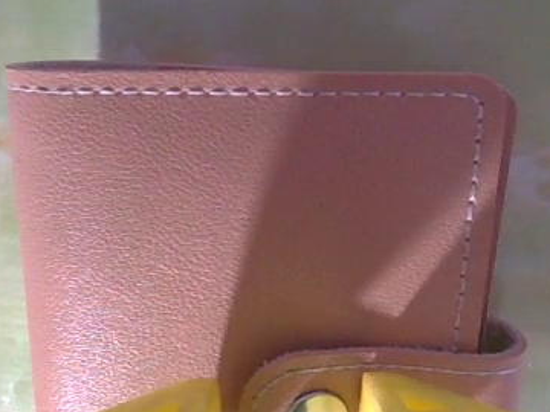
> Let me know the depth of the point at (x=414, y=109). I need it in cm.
Looks like 8.0 centimetres.
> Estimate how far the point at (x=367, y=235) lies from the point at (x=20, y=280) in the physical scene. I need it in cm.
They're about 7.0 centimetres apart.
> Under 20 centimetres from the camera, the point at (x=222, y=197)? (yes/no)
yes
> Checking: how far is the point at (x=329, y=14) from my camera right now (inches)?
About 3.7 inches from the camera.
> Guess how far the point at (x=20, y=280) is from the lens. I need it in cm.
Approximately 11.5 centimetres.
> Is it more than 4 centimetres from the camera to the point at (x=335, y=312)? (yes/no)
yes
